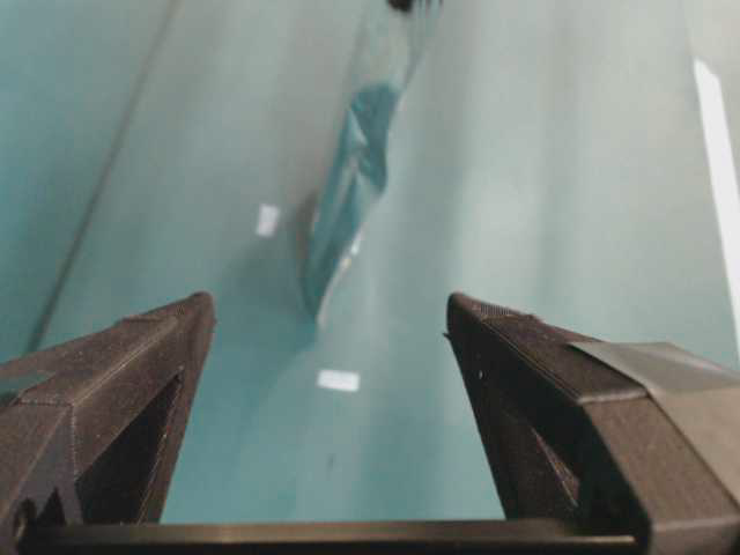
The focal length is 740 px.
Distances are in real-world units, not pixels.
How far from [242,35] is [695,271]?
27.7 centimetres

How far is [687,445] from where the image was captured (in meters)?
0.081

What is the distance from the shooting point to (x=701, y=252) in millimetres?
382

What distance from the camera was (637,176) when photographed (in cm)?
40.5

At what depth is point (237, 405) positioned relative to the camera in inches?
11.90

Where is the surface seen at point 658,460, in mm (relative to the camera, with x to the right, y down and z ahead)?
(33, 20, 79)

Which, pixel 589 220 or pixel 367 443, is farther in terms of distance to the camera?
pixel 589 220

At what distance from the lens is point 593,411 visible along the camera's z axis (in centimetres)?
8.7

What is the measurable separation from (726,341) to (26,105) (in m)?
0.368

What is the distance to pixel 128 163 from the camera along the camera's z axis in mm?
361

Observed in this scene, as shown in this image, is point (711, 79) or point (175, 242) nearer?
point (175, 242)

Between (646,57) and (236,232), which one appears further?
(646,57)

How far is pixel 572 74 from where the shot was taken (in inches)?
17.38

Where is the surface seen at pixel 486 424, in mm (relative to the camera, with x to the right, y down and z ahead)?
(26, 30, 146)

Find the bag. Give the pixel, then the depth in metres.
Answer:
(353,174), 0.372 metres

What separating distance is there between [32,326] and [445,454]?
7.09 inches

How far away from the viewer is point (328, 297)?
33.6 centimetres
